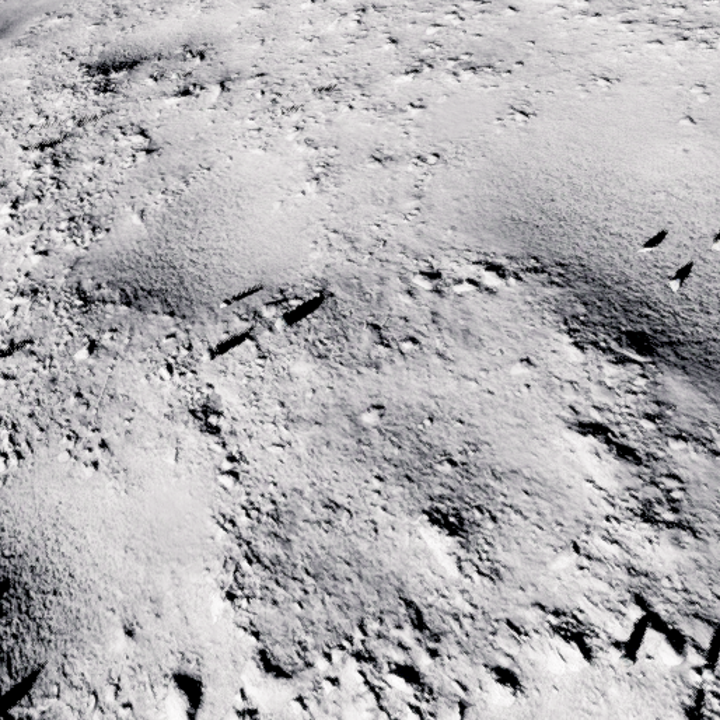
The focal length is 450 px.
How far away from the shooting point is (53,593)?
115cm

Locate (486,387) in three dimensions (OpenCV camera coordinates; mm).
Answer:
(347, 77, 1233)

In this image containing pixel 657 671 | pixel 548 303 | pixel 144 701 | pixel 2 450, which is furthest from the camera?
pixel 2 450

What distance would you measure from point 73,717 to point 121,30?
163 inches

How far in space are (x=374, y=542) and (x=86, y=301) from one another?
1495mm

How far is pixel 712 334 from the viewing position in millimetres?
1205

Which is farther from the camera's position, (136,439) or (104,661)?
(136,439)

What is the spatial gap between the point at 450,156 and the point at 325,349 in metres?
0.97

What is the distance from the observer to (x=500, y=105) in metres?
1.91

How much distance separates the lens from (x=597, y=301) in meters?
1.32

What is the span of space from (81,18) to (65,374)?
144 inches

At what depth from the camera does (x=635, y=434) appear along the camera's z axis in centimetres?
109

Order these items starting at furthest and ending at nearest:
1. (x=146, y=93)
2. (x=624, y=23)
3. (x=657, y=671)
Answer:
(x=146, y=93) → (x=624, y=23) → (x=657, y=671)

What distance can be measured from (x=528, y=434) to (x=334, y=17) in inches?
108

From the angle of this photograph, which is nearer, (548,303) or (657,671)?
(657,671)

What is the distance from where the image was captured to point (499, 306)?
1370 millimetres

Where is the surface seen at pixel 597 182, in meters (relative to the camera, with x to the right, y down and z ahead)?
(0.81, -0.60, 1.58)

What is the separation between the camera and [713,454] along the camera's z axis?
104 centimetres

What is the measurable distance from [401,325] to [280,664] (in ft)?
3.11

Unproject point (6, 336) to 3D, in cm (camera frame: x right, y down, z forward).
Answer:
(-140, -9, 175)

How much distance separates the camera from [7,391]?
1.59 m

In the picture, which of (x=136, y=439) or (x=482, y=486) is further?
(x=136, y=439)

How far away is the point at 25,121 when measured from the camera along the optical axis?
112 inches
